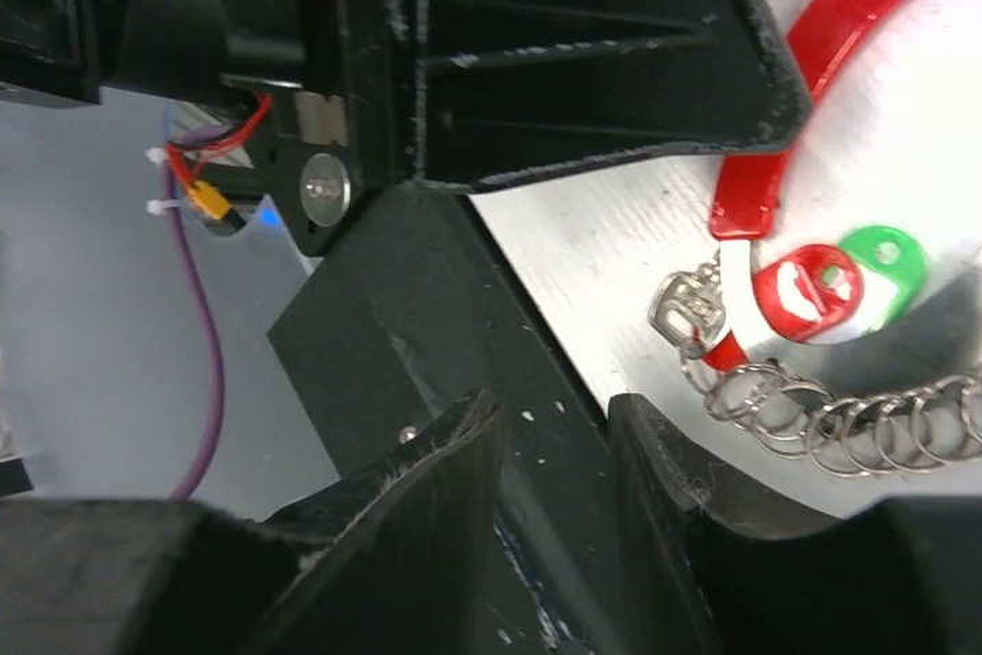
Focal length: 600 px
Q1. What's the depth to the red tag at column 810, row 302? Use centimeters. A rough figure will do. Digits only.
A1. 16

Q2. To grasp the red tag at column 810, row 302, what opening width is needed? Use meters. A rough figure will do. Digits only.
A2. 0.03

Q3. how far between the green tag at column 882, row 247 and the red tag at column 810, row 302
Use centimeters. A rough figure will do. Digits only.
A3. 2

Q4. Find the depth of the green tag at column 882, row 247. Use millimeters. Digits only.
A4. 149

